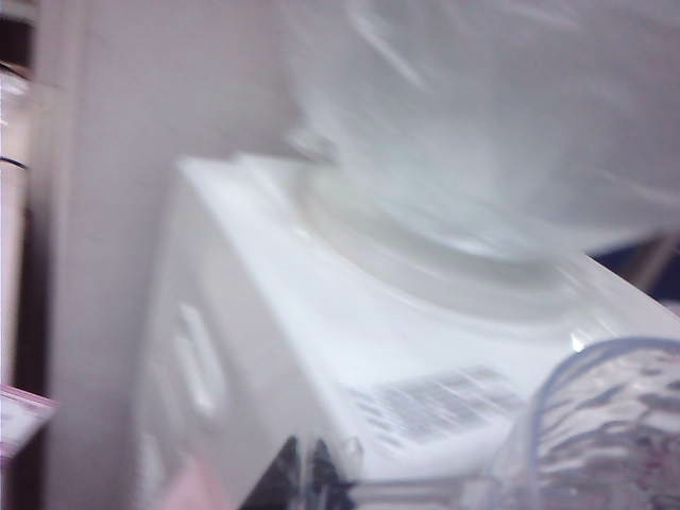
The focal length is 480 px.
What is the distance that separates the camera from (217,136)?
35.0cm

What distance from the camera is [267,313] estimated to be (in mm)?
211

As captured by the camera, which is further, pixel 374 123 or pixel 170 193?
pixel 170 193

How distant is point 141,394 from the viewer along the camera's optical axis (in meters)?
0.434

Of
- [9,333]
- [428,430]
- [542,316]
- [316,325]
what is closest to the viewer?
[428,430]

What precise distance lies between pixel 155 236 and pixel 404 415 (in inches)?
10.96

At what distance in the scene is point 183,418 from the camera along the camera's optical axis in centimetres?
31.1

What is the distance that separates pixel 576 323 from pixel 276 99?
0.245 metres

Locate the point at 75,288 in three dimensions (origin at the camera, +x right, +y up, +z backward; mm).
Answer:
(-218, -26, -388)

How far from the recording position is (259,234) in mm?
256

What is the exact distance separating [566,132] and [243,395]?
17.9 centimetres

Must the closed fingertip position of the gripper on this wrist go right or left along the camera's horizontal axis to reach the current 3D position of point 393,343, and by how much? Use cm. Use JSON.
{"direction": "right", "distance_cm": 2.9}

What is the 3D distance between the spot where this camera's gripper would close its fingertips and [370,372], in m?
0.095

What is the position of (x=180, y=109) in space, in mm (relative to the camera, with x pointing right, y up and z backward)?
(-117, 102, -336)

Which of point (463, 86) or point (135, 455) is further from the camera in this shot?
point (135, 455)

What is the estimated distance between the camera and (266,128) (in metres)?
0.354

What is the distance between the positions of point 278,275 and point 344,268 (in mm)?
39

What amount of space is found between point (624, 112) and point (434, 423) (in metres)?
0.129

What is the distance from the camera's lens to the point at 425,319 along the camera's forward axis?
0.233 metres

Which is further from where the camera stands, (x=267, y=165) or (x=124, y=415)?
(x=124, y=415)

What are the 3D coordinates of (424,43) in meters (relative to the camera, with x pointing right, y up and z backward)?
(0.027, 0.076, -0.173)

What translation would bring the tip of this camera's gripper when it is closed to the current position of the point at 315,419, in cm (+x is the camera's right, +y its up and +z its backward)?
(-0.3, -2.1, -8.1)

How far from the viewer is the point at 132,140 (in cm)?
34.0

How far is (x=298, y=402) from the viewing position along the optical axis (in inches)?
7.35

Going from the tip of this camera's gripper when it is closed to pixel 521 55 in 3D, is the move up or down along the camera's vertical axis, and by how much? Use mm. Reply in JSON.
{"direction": "up", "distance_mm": 104}

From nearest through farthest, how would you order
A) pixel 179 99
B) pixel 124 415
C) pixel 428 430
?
pixel 428 430 → pixel 179 99 → pixel 124 415

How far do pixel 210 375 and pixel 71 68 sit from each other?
21.6cm
